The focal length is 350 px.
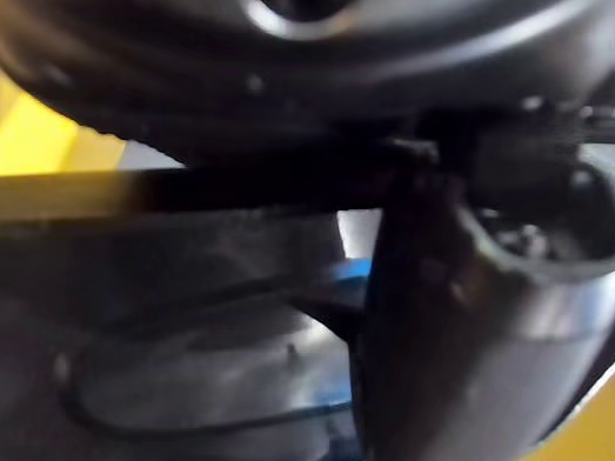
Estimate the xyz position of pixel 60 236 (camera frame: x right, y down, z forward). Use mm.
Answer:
(-47, 1, 67)

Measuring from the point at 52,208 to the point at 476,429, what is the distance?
0.086 m

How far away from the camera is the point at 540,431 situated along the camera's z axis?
0.194 ft

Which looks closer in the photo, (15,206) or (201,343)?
(15,206)

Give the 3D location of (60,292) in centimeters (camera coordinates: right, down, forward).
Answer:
(-5.4, 1.3, 7.5)

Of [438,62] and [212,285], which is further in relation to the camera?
[212,285]

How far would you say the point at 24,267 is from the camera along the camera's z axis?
7.3 centimetres

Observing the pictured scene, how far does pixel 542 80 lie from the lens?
1.90 inches

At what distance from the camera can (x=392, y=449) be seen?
0.226 ft

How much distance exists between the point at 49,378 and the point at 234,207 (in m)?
0.062

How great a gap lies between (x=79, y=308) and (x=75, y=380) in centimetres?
2.0

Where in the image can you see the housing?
[151, 361]

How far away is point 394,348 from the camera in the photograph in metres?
0.064

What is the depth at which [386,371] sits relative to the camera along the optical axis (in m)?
0.066

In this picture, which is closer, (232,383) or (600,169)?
(600,169)

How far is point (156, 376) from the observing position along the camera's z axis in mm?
88

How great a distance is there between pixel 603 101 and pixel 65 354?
0.369 ft

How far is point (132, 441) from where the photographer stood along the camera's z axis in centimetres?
9.1
